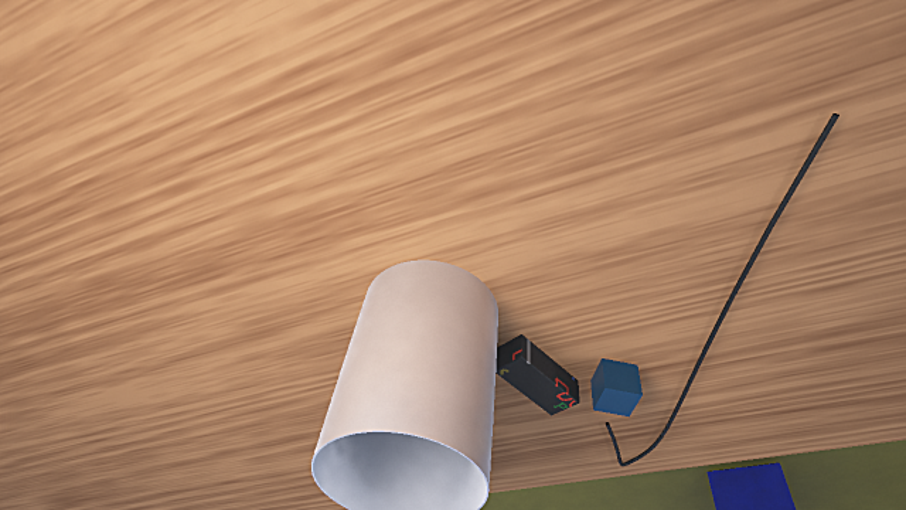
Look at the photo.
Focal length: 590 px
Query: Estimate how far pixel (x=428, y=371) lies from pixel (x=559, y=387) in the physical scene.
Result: ~15 centimeters.
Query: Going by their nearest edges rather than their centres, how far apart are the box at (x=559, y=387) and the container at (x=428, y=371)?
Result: ~1 centimeter.
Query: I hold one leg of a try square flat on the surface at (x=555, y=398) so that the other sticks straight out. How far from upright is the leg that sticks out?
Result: ~0 deg.
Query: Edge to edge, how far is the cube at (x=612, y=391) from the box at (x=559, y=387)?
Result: ~1 centimeter.
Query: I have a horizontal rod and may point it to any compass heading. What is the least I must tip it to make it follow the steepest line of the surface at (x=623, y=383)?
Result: ~89 deg.
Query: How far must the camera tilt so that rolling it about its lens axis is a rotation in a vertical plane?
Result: ~50 deg.
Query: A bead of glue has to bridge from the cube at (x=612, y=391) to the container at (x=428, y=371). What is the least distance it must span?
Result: ~9 centimeters.
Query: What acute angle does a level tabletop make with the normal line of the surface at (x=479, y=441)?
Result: ~0 deg.
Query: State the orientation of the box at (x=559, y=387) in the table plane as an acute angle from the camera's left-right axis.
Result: ~45 deg.
